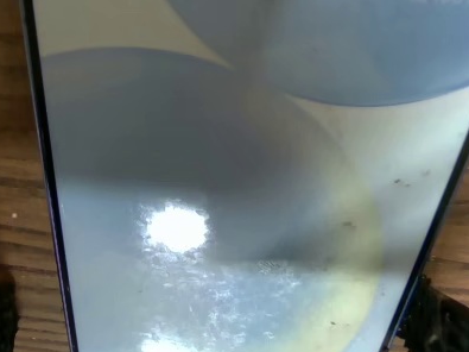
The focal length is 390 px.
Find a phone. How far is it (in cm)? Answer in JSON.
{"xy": [265, 89], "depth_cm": 6.3}
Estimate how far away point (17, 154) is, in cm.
7.7
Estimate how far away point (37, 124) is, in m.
0.07
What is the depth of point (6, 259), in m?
0.09
